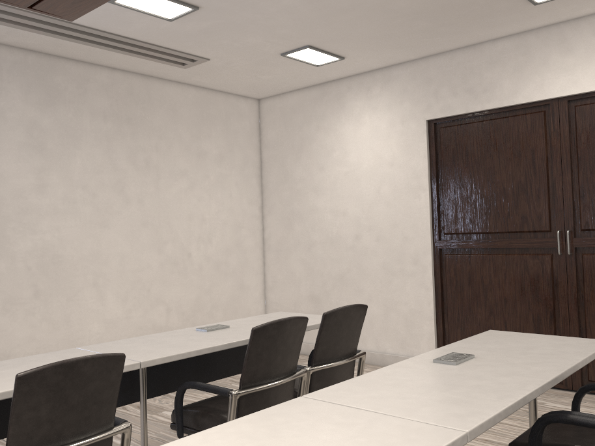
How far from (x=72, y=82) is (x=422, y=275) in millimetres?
3617

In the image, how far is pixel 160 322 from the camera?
5.66m

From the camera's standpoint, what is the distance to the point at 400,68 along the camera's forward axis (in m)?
5.56

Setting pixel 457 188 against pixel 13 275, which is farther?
pixel 457 188

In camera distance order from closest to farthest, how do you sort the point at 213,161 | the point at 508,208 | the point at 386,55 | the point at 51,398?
the point at 51,398 < the point at 508,208 < the point at 386,55 < the point at 213,161

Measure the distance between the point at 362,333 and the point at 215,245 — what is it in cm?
181

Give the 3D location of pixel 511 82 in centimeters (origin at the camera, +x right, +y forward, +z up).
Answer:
(180, 486, 118)

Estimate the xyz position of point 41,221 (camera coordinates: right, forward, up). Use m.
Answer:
(-2.14, 4.81, 0.02)

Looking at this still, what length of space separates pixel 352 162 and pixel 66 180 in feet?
9.03

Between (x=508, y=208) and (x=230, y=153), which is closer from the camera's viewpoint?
(x=508, y=208)

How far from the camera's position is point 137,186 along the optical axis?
5.52 metres

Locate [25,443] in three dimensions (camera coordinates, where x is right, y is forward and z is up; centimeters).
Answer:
(-86, 182, -69)

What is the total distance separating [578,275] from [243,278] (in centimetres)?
343

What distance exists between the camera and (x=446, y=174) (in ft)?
17.4

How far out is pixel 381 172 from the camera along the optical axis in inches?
225

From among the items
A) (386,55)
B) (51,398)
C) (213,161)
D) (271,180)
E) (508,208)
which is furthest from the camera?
(271,180)

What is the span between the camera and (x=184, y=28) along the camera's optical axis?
14.5 feet

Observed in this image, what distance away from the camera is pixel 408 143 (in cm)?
550

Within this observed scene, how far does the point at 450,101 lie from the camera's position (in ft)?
17.1

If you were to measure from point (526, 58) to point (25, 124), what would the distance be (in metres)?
4.17

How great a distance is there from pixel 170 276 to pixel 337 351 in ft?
10.2

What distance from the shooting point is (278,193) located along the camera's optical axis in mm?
6621

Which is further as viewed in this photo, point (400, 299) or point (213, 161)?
point (213, 161)
